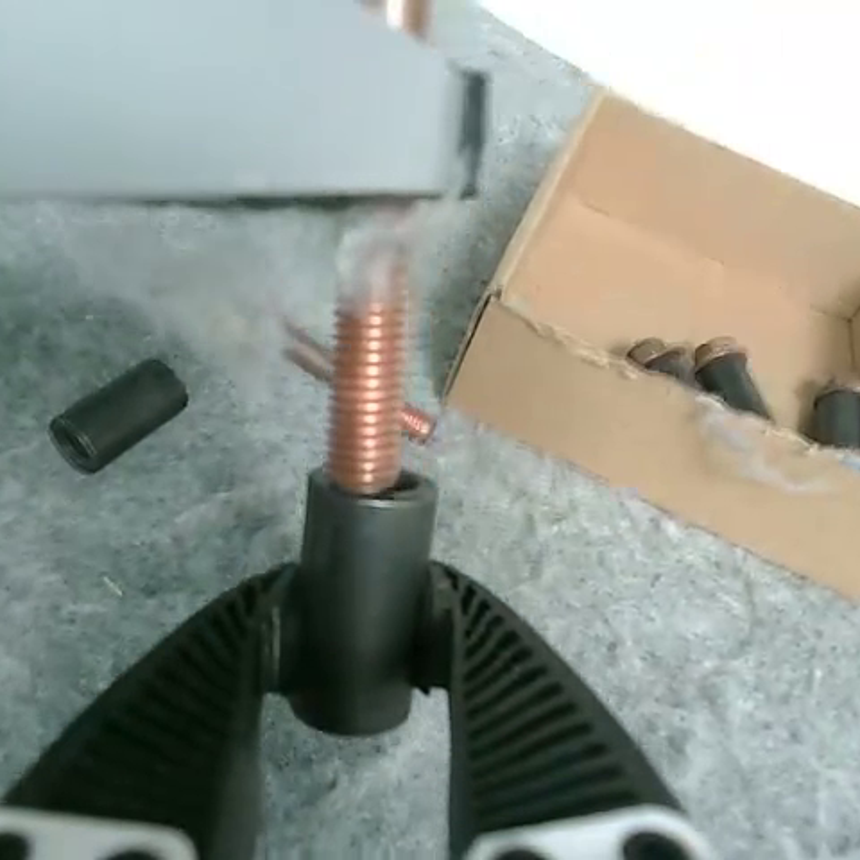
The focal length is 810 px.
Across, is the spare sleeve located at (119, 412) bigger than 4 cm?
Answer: no
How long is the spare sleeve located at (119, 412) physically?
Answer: I make the spare sleeve located at (119, 412) about 4 cm.
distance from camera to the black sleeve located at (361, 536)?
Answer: About 11 cm.
